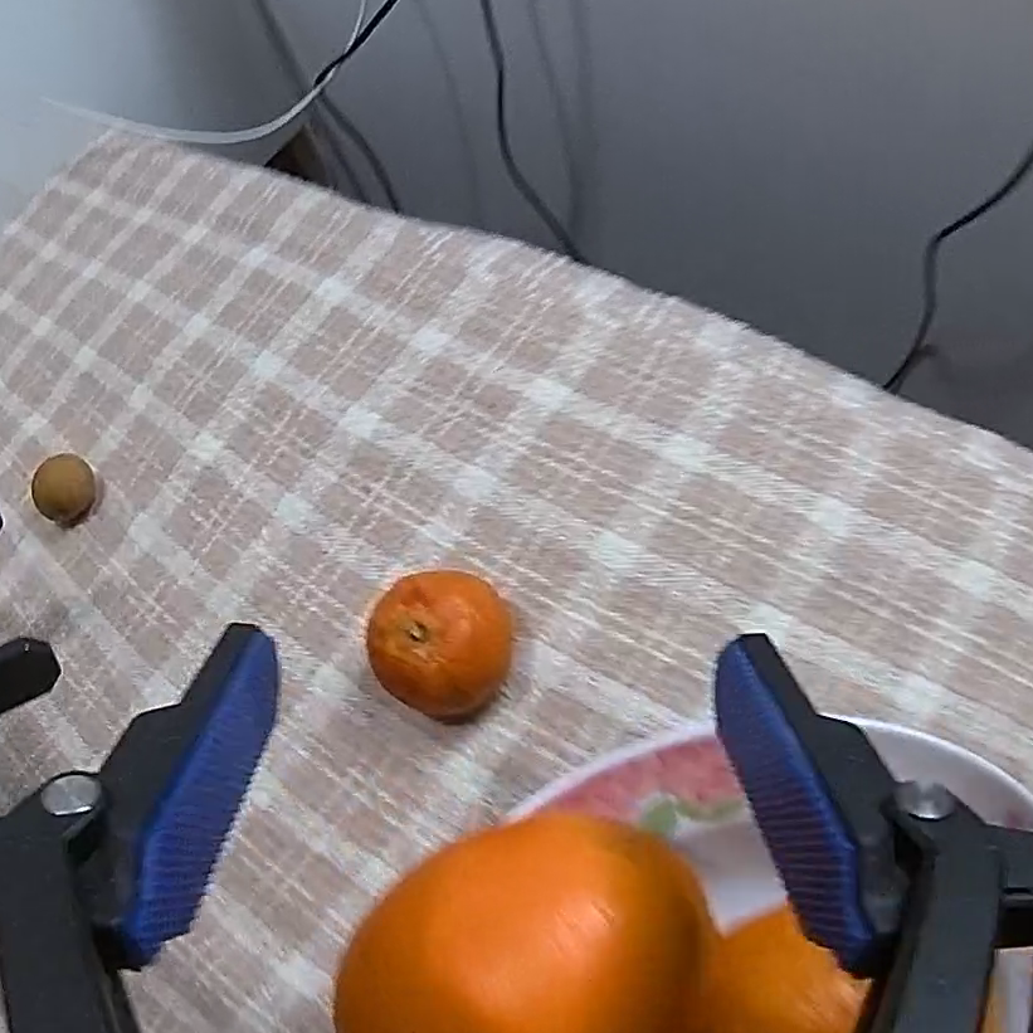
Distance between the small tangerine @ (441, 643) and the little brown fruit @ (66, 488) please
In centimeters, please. I'd say 16.6 centimeters.
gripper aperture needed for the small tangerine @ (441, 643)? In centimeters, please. Around 3.9 centimeters across.
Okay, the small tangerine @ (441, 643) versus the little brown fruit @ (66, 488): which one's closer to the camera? The small tangerine is the nearer one.
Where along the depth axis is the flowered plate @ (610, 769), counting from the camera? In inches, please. Somewhere near 6.2 inches.
